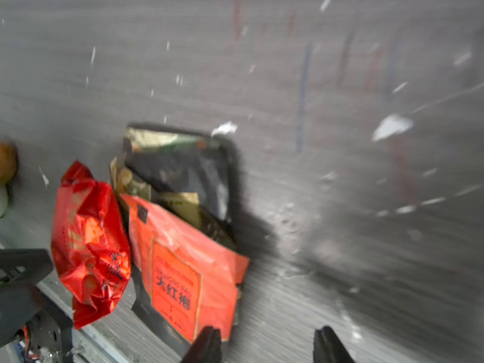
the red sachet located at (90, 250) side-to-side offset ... Left: 10.6 centimetres.
